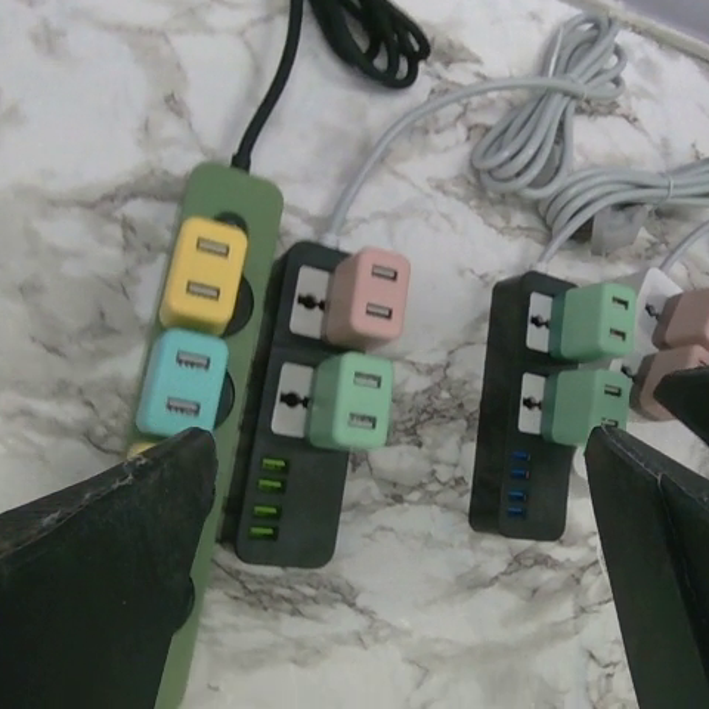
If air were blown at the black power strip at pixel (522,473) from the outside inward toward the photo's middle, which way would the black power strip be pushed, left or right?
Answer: Left
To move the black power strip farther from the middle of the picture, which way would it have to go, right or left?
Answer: Right
